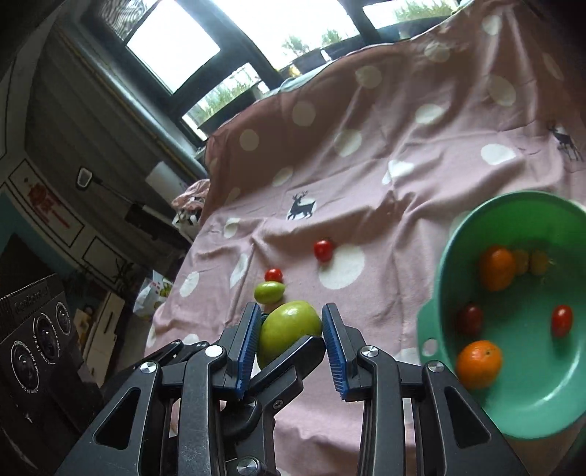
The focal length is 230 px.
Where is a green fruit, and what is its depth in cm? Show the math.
Location: (269, 291)
Edge pixels: (254, 292), (284, 292)
Size in pixels = 284 - 254 = 30 px
Actual size ≈ 4.3 cm
Depth = focal length * actual size / size in pixels = 230 * 4.3 / 30 = 33.0 cm
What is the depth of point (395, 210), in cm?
26.8
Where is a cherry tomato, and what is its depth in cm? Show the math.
Location: (324, 246)
Edge pixels: (323, 239), (323, 262)
Size in pixels = 262 - 239 = 23 px
Actual size ≈ 3.2 cm
Depth = focal length * actual size / size in pixels = 230 * 3.2 / 23 = 32.0 cm
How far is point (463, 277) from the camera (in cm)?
16.0
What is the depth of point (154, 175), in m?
0.995
